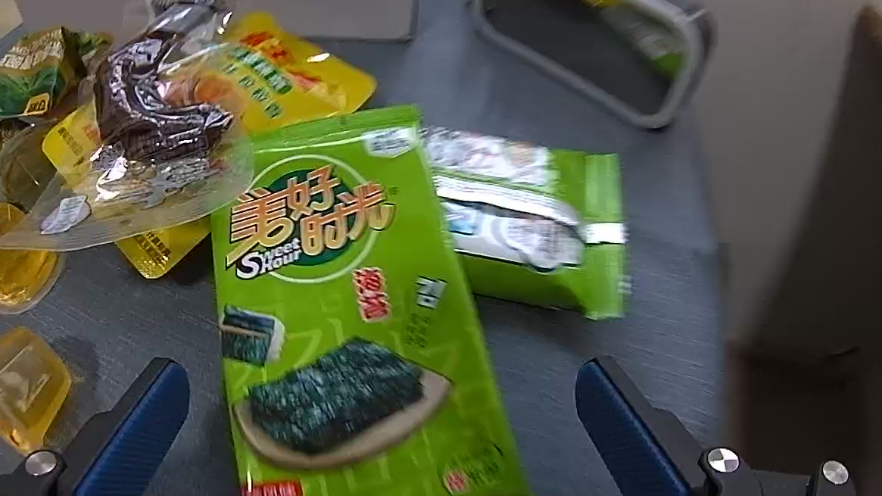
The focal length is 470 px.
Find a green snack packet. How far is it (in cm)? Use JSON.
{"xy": [376, 451], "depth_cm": 10.5}
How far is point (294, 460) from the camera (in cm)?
10.3
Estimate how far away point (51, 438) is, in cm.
11.8
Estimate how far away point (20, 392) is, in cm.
10.2
